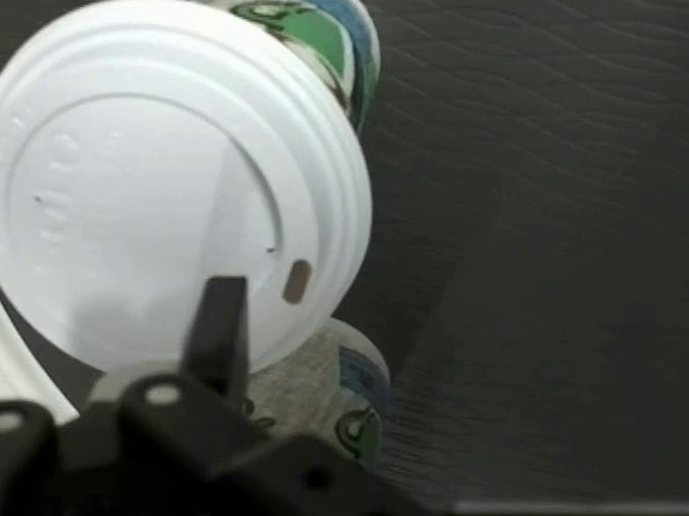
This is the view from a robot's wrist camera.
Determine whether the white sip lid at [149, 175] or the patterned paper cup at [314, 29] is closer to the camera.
It looks like the white sip lid is nearer.
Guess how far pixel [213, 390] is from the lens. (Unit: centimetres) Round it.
It's 13 cm away.
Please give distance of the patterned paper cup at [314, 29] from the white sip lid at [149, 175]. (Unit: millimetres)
It's about 82 mm.
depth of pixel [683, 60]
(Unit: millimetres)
Close to 259 mm.
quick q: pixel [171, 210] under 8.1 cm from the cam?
No
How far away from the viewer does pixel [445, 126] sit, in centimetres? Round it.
I'd say 29 cm.
